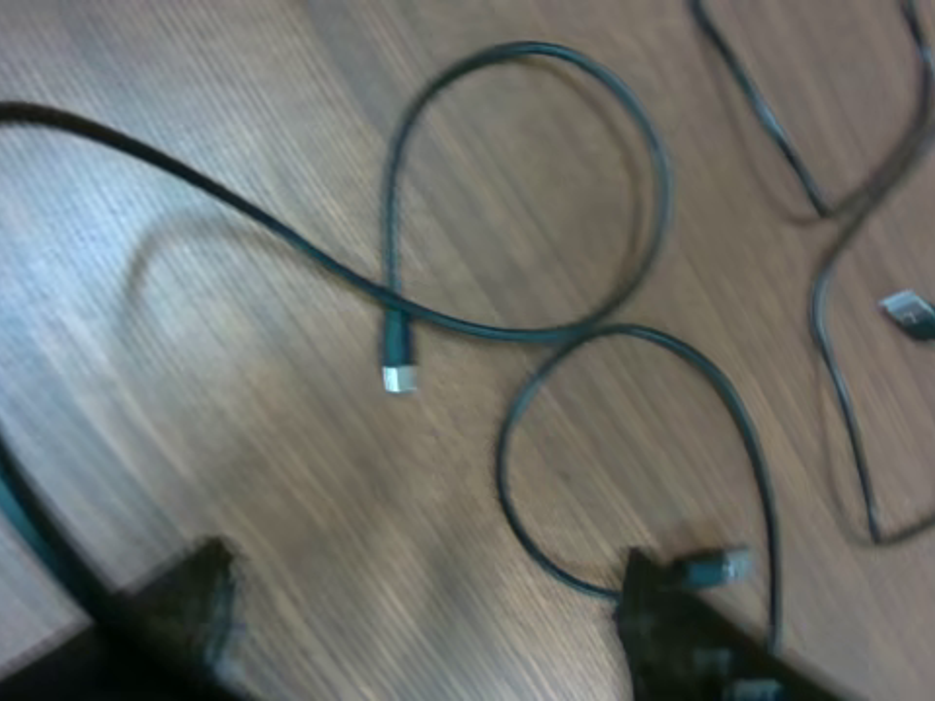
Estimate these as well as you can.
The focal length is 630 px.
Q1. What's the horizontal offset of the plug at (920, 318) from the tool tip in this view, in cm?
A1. 20.9 centimeters to the right.

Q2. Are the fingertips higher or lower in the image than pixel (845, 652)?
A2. Higher.

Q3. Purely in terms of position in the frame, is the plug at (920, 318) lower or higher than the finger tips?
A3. Higher.

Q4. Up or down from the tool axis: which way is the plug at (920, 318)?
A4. Down.

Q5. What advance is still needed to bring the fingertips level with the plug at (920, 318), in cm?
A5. 17.7 centimeters.

